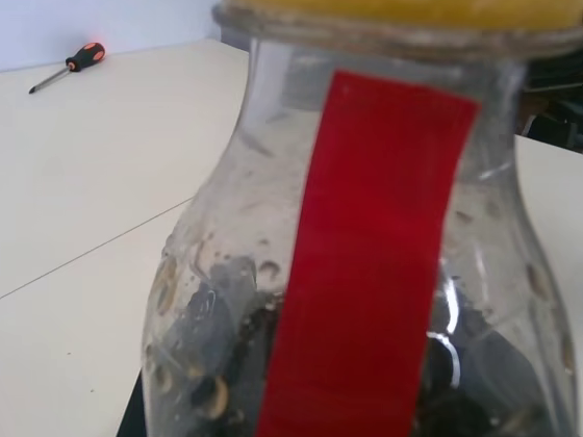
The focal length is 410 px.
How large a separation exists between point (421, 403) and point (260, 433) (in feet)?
0.115

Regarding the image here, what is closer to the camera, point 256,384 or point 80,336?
point 256,384

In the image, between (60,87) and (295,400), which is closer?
(295,400)

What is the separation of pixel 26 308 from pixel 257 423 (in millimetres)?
220

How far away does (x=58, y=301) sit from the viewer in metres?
0.252

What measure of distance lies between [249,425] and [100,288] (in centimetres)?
21.5

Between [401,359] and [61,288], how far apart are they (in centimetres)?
24.0

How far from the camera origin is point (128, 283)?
27.3cm

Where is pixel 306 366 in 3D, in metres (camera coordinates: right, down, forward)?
(0.004, 0.035, 0.098)

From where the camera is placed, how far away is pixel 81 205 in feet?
1.104

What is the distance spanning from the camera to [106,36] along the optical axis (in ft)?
2.284

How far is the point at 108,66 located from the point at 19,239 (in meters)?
0.455

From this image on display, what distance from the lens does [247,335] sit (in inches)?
4.54

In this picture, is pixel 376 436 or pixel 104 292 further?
pixel 104 292

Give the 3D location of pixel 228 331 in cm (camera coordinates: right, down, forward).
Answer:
(-1.7, 3.1, 11.3)

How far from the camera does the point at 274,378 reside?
0.095 m

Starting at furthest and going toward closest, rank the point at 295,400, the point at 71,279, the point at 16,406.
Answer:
1. the point at 71,279
2. the point at 16,406
3. the point at 295,400

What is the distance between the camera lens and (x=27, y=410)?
0.638ft

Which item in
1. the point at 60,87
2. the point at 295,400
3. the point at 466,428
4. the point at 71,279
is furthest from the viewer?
the point at 60,87

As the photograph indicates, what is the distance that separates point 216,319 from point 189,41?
85.6cm

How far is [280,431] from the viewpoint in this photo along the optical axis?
0.084 metres

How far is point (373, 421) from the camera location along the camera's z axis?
2.93 inches

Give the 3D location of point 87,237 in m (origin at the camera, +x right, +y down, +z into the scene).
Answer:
(-0.152, 0.014, 0.305)
